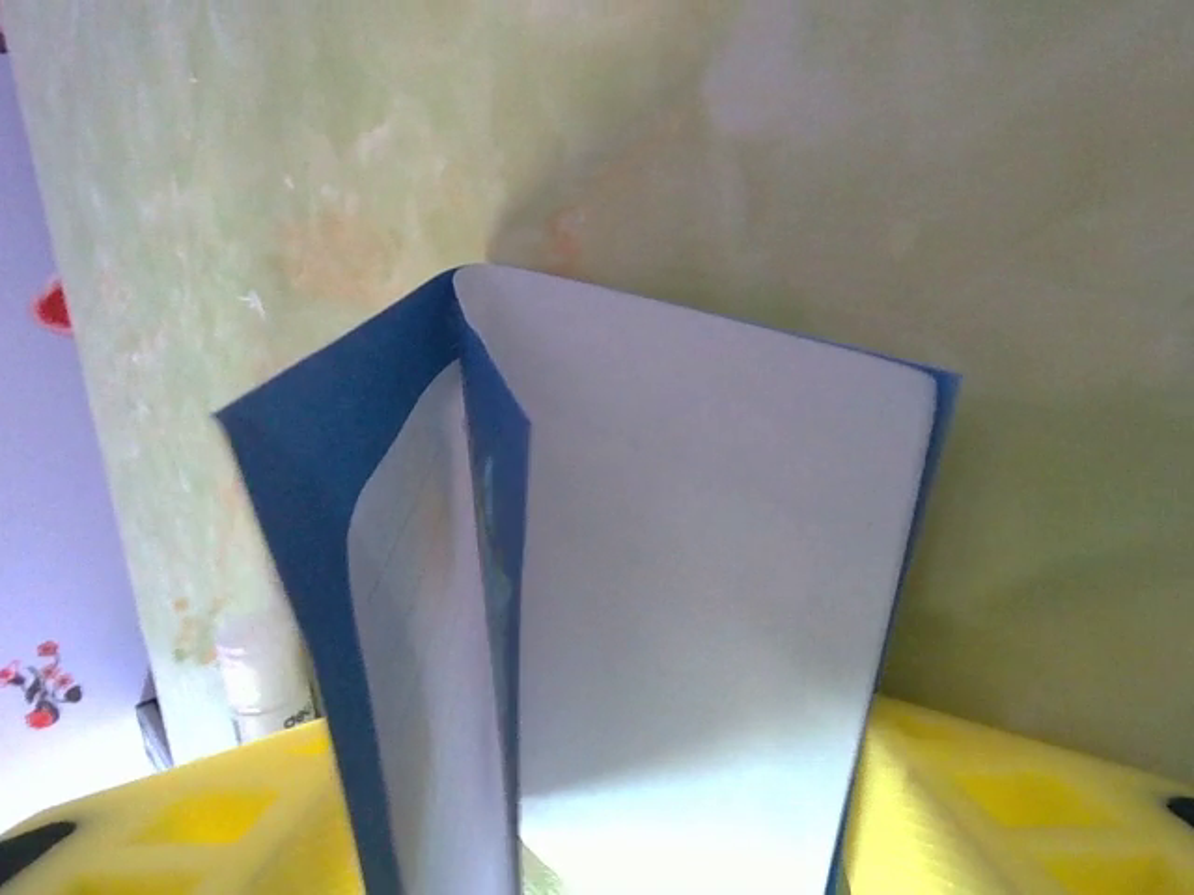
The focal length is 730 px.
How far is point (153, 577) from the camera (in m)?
0.417
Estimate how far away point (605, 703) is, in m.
0.103
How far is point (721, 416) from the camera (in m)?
0.085
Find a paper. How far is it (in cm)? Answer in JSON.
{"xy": [586, 526], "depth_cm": 10.0}
